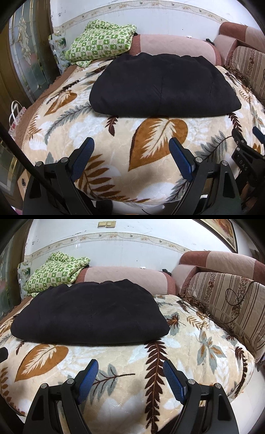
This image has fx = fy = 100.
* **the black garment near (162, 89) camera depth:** 22 cm
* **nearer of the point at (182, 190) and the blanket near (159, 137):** the point at (182, 190)
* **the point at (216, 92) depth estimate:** 20 cm
